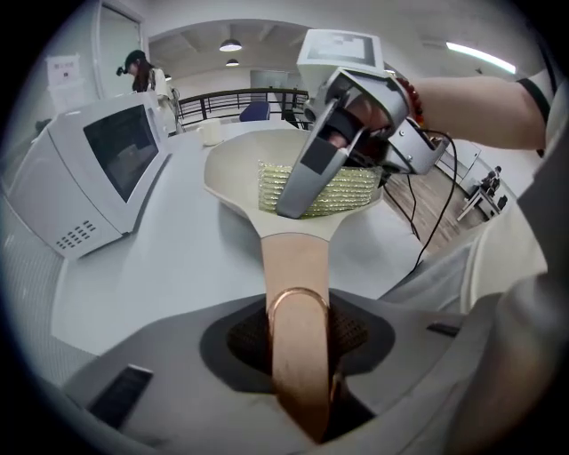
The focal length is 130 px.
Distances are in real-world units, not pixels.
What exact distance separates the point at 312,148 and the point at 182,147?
0.75 metres

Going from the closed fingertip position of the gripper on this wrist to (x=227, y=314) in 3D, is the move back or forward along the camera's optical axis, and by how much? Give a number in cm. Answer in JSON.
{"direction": "back", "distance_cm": 4.4}

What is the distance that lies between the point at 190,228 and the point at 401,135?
0.32m

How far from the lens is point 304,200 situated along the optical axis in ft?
0.35

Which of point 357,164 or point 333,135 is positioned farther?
point 357,164

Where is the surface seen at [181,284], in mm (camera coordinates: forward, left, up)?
(157, 163, -91)

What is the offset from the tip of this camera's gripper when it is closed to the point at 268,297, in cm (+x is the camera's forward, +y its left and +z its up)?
(-1.6, 2.6, -0.3)

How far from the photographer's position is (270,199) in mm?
126

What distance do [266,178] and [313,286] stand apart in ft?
0.34

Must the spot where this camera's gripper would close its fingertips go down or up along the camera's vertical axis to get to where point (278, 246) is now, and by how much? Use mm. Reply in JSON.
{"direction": "up", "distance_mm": 35}

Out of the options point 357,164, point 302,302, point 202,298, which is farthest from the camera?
point 202,298

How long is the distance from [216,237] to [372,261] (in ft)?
0.88

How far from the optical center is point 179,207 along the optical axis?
252mm

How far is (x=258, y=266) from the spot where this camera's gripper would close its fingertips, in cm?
9.5

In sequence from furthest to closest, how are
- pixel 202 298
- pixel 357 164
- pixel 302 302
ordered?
pixel 202 298 > pixel 357 164 > pixel 302 302

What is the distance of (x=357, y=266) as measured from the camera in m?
0.19

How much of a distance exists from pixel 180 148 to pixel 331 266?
781 mm

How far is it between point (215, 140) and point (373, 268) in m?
0.63

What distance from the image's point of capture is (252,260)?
0.627 feet

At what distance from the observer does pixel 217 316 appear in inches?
2.39

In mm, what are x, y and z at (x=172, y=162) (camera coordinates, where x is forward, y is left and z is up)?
(396, 464, 242)

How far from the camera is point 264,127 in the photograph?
62.7cm

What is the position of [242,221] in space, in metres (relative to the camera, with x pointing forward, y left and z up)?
(0.235, 0.089, 0.004)

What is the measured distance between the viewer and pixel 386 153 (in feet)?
0.28

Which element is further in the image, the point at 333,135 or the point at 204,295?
the point at 204,295

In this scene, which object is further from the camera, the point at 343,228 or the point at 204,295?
the point at 343,228

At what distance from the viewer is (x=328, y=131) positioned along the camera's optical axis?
8.5cm
